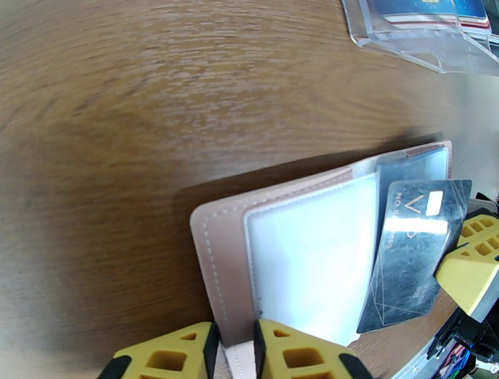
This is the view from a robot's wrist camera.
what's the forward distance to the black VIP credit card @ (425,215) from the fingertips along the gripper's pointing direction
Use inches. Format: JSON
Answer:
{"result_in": 0.8}
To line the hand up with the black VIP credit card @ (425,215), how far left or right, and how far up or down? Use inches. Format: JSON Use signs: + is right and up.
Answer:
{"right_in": 3.1, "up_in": 1.3}
